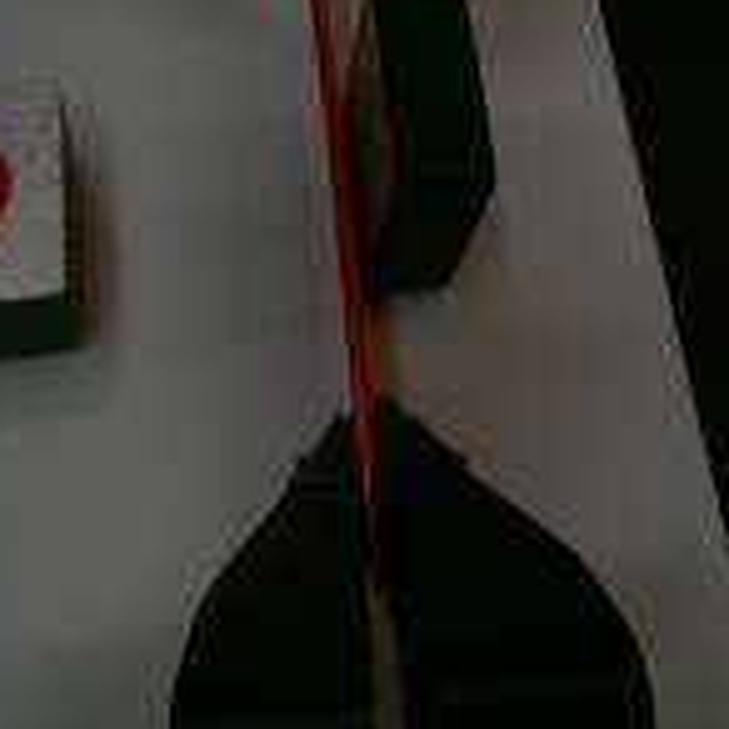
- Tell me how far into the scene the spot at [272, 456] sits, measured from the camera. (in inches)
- Estimated at 5.4in.
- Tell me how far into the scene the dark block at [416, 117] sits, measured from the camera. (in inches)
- Estimated at 4.9in.
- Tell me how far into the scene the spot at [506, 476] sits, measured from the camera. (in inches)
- Estimated at 5.6in.
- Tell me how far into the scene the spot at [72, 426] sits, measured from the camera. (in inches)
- Estimated at 5.2in.
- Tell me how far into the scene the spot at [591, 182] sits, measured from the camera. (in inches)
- Estimated at 6.3in.
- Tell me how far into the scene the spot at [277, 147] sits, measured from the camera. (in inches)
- Estimated at 6.0in.
